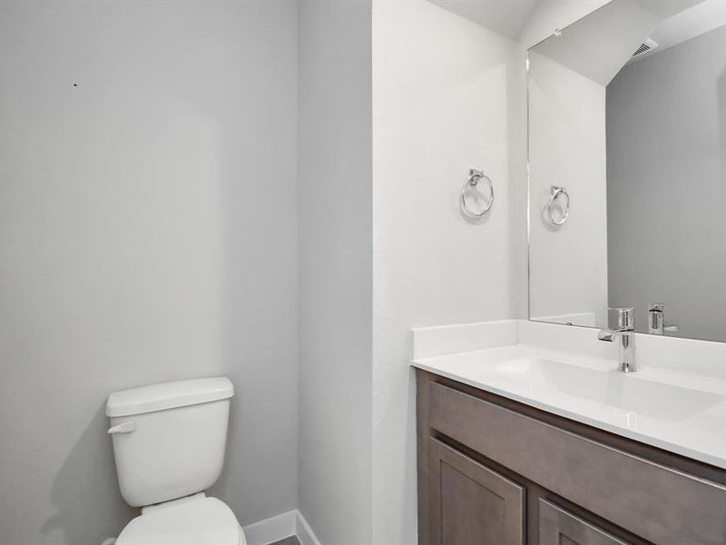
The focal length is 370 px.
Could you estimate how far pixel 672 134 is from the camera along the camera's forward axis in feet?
3.80

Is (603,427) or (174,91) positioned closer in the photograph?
(603,427)

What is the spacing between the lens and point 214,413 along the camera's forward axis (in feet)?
4.51

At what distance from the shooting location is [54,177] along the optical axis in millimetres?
1294

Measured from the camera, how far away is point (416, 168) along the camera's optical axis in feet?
4.20

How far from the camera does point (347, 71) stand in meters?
1.33

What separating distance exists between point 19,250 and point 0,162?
0.30 m

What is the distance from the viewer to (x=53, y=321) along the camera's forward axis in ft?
4.24

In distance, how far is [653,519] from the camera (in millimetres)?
689

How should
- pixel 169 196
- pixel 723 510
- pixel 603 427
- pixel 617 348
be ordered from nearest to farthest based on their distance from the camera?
pixel 723 510
pixel 603 427
pixel 617 348
pixel 169 196

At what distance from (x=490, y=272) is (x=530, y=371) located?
39cm

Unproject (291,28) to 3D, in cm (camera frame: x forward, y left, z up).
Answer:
(174, 34, 115)

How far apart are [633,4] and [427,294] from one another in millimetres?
1176

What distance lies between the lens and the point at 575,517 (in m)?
0.82

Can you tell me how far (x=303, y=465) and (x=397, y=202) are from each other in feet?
4.19

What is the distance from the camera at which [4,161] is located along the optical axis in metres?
1.23

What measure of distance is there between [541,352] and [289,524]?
1.37 metres

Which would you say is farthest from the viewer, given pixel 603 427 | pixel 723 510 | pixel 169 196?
pixel 169 196

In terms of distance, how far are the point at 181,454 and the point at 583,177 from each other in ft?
5.88

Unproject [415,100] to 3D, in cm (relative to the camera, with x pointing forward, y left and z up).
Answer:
(128, -18, 59)

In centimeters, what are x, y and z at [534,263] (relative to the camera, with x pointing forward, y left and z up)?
(154, -70, 4)

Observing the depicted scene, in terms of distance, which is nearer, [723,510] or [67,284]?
[723,510]

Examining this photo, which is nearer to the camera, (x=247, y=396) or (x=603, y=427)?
(x=603, y=427)
